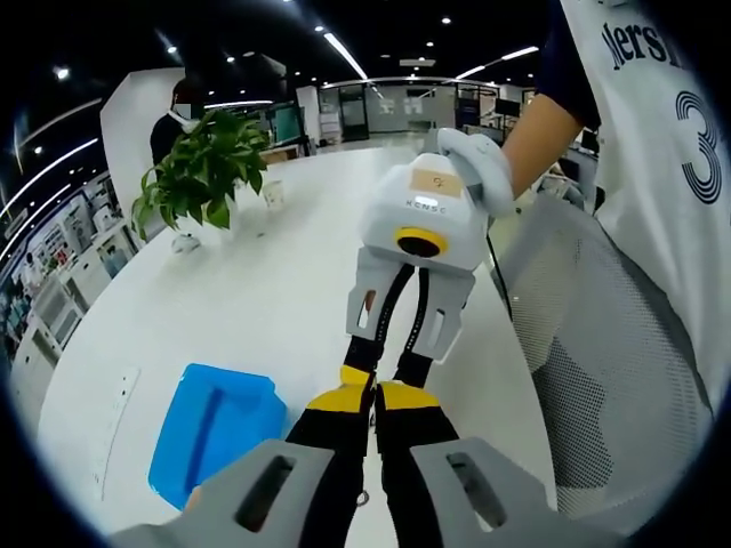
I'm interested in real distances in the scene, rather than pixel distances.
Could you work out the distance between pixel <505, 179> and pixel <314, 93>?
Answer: 6.95 m
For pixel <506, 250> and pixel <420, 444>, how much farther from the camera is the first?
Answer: 0.28 m
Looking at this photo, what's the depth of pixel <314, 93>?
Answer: 4.92 m
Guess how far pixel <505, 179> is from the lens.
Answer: 0.11 m
